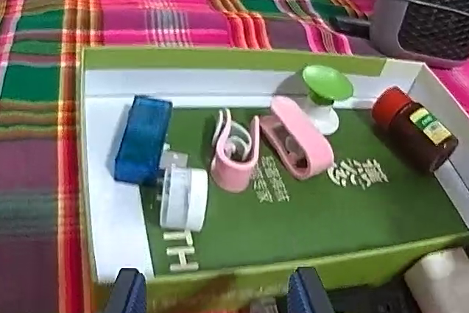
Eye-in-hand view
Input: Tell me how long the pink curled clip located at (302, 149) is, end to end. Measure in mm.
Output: roughly 43 millimeters
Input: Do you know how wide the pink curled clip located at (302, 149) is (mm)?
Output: roughly 26 millimeters
